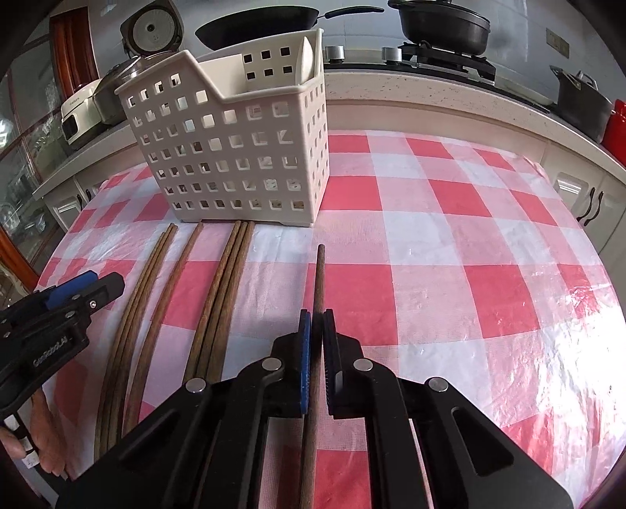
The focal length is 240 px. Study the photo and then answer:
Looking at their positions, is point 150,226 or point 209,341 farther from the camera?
point 150,226

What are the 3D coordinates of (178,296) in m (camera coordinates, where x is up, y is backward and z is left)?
(-0.028, -0.158, 0.101)

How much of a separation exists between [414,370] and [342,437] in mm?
52

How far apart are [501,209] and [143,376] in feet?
1.119

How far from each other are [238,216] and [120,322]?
0.135 metres

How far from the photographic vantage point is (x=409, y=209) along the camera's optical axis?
0.197 m

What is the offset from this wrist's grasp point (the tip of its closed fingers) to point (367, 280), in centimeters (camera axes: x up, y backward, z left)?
(2.3, -2.6, -3.3)

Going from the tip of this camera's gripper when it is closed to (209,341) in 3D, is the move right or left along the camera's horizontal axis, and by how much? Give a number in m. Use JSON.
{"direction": "left", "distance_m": 0.065}

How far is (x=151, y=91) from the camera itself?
0.109 metres

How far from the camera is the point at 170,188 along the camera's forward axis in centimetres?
18.4

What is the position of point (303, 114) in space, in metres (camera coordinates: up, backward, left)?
(0.081, -0.119, 0.006)

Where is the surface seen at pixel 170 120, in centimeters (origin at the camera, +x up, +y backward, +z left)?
(9.8, -12.8, 10.2)

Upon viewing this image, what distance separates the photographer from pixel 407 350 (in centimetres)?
12.1

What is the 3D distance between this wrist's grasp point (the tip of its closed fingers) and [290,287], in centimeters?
3.7

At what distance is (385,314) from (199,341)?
0.376ft

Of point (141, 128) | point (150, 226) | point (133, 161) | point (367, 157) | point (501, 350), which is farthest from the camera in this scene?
point (133, 161)

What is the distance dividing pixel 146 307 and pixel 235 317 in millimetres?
82

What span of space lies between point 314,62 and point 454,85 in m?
0.237

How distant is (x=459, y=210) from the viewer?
193 mm

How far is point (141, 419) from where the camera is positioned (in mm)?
97

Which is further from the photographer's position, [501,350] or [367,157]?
[367,157]

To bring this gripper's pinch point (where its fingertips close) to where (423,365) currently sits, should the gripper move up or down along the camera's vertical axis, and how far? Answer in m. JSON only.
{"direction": "down", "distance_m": 0.022}

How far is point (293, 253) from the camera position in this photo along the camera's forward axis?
0.576 ft

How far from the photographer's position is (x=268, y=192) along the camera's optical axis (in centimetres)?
17.0

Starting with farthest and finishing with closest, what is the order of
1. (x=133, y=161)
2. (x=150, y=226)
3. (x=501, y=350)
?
(x=133, y=161), (x=150, y=226), (x=501, y=350)

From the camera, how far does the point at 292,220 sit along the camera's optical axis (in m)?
0.186

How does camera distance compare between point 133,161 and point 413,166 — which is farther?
point 133,161
